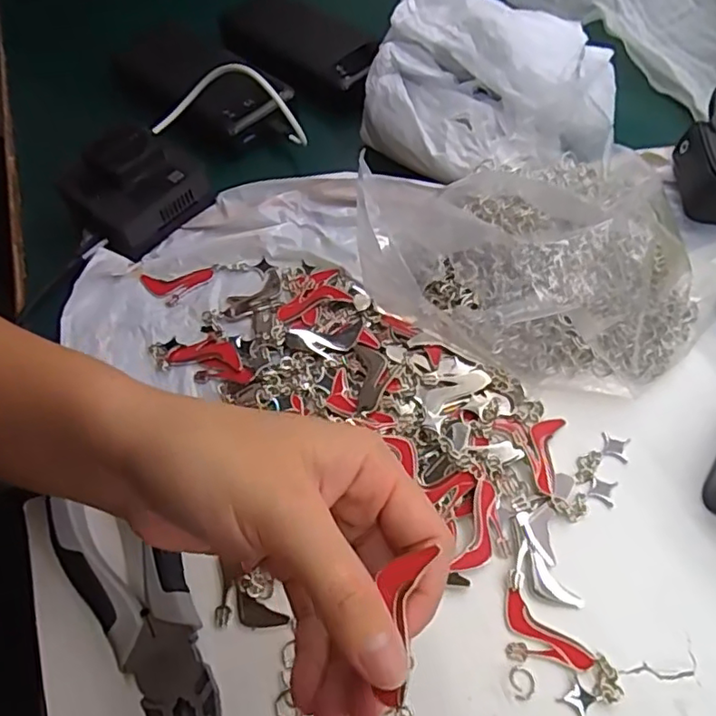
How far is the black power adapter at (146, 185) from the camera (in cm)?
39.7
